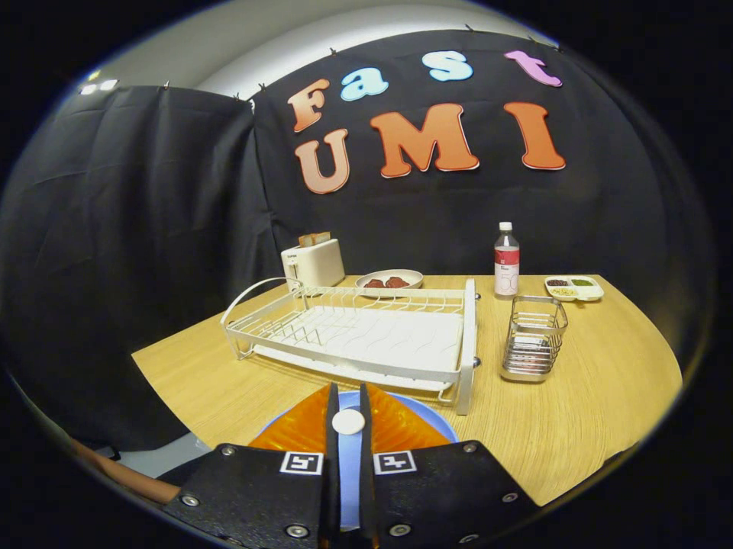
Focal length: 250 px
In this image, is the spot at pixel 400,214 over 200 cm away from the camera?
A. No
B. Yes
A.
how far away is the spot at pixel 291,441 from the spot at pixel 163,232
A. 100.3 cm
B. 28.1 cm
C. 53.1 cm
A.
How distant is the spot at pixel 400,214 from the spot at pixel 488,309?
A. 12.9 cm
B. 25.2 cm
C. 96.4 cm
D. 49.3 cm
D.
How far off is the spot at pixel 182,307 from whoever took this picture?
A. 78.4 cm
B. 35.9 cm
A.
